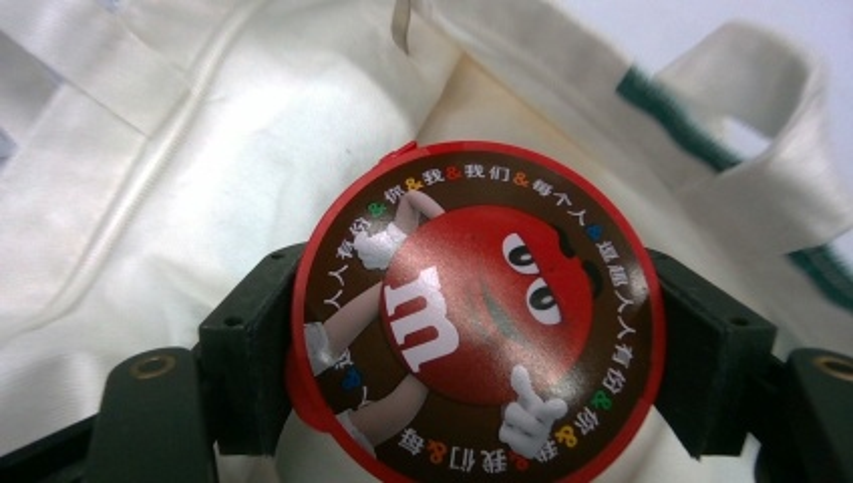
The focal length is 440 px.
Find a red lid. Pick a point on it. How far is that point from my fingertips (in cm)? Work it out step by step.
Where the fingertips would meet: pixel (460, 266), depth ~ 11.2 cm
Red lid: pixel (475, 363), depth ~ 6.0 cm
Ahead = object depth - fingertip depth = 6.0 - 11.2 = -5.2 cm
Right of the fingertips ~ -0.2 cm
Down from the fingertips ~ 1.0 cm
Total distance = sqrt(ahead**2 + right**2 + down**2) = sqrt((-5.2)**2 + (-0.2)**2 + 1.0**2) = 5.3 cm
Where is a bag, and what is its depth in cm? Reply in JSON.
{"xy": [200, 113], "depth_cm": 16.0}
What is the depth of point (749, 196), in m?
0.10
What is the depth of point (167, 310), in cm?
13.7
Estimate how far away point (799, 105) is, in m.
0.09
